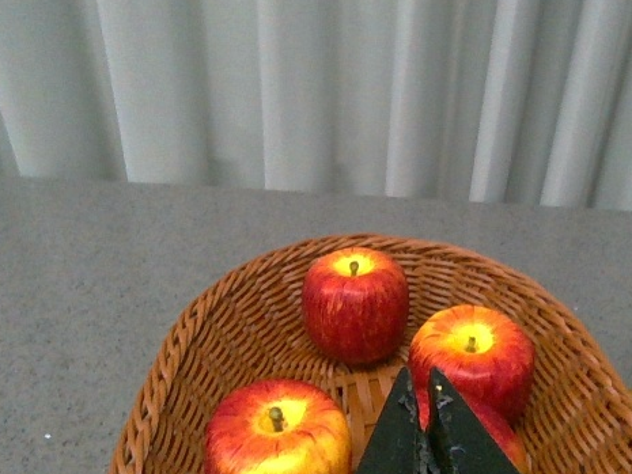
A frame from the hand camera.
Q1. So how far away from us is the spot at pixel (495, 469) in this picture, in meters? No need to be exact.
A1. ~0.07 meters

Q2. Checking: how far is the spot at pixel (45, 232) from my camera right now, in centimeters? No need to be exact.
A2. ~56 centimeters

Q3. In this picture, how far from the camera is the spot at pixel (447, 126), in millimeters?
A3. ~621 millimeters

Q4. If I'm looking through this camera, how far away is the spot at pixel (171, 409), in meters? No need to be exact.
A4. ~0.27 meters

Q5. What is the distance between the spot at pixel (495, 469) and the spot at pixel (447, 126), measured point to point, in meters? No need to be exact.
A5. ~0.59 meters

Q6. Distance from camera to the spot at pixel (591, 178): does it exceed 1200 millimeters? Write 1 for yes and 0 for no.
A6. 0

